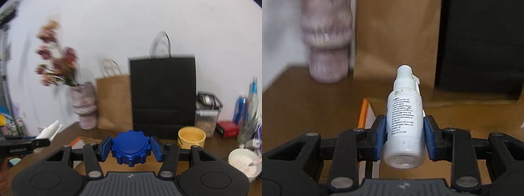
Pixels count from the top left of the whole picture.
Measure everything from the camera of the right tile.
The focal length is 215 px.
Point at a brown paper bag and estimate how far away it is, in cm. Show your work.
Location: (398, 26)
Edges: (356, 10), (439, 16)
Size in pixels = sqrt((439 - 356)^2 + (16 - 10)^2) = 83 px
Real size ≈ 20.7 cm
Depth = focal length * real size / size in pixels = 215 * 20.7 / 83 = 53.6 cm
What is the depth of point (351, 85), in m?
0.514
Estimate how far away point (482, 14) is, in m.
0.450
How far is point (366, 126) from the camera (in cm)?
29.9
